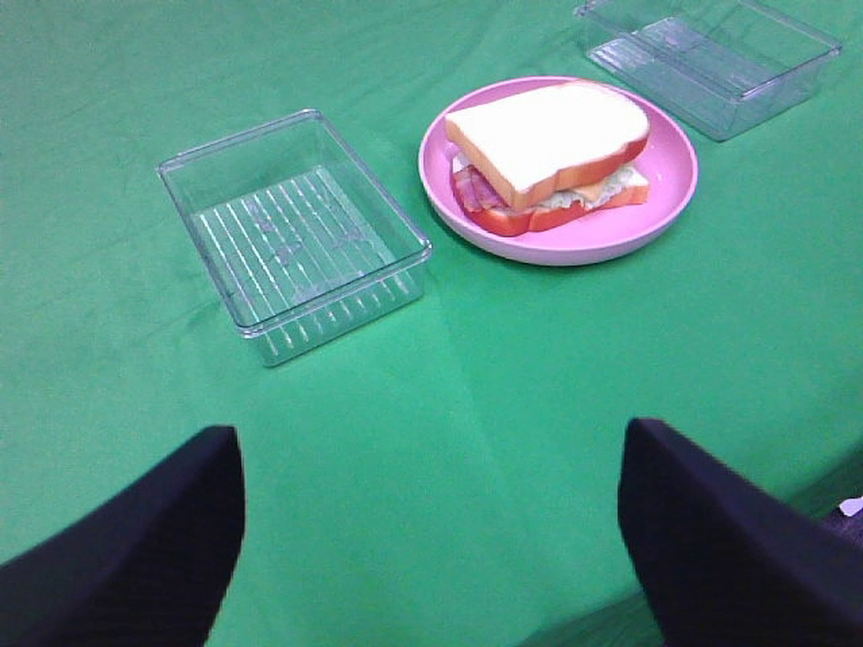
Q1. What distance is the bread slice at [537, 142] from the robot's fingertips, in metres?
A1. ~0.404 metres.

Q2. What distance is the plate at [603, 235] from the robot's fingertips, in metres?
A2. ~0.402 metres.

